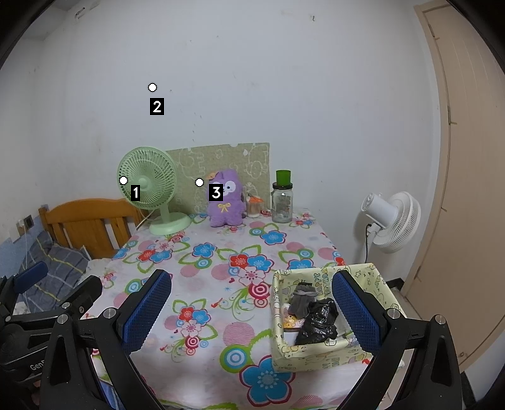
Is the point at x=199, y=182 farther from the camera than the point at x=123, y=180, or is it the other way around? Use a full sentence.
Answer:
Between the point at x=123, y=180 and the point at x=199, y=182, the one that lies farther from the camera is the point at x=199, y=182.
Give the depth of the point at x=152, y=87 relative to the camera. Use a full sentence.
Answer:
The point at x=152, y=87 appears at a camera distance of 60.0 cm.
